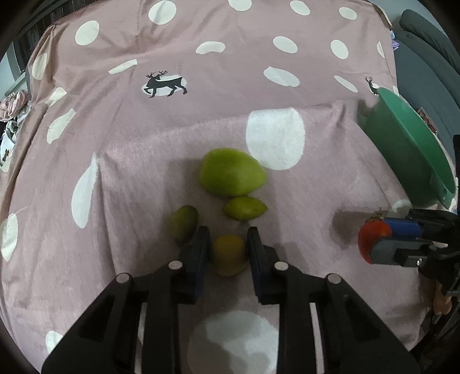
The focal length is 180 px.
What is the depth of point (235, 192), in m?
0.13
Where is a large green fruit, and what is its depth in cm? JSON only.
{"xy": [229, 172], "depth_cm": 12.1}
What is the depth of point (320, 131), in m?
0.17
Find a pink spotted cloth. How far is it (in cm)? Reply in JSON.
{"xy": [104, 160], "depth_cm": 11.5}
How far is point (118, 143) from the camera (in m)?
0.12
